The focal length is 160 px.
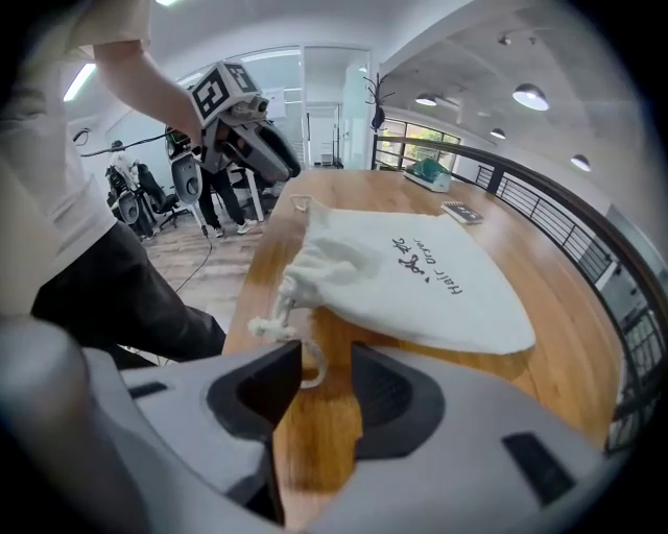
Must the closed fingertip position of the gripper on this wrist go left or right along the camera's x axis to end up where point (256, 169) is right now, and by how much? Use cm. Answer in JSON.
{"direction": "left", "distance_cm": 9.9}

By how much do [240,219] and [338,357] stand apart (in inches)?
79.65

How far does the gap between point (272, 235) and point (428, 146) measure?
1.724 m

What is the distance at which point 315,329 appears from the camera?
144 millimetres

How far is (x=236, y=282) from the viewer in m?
1.222

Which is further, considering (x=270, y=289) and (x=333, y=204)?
(x=333, y=204)

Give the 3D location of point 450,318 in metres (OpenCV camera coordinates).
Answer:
(0.112, 0.047, 0.118)

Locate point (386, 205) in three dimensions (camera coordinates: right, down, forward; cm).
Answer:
(12.8, -13.2, 31.5)

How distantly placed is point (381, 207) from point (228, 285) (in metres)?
1.333

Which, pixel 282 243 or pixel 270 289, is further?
pixel 282 243

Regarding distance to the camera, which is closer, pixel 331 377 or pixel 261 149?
pixel 331 377

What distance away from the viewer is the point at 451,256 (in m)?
0.179

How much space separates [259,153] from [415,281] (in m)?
0.256

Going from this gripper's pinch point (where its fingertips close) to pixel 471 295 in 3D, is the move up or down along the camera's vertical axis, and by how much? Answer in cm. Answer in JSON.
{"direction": "up", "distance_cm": 2.2}

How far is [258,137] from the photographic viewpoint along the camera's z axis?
0.175 meters

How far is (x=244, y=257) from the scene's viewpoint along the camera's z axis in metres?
1.438

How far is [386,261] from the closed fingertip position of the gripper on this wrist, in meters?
0.114

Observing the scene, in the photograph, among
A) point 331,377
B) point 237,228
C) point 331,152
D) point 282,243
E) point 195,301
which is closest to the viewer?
point 331,377

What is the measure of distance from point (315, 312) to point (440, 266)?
15.6 cm

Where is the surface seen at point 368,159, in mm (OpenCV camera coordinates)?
(663, -1735, 2190)

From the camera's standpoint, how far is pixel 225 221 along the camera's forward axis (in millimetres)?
1996

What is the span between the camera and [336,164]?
14.797 feet

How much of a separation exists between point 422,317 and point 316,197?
33.2 centimetres

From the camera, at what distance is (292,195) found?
37.2 centimetres

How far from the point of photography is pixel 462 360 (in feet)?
0.348

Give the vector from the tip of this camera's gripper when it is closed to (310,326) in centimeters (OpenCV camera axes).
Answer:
(-1.0, 0.5, 3.9)

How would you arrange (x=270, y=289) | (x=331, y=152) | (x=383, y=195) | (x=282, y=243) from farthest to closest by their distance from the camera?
(x=331, y=152) > (x=383, y=195) > (x=282, y=243) > (x=270, y=289)
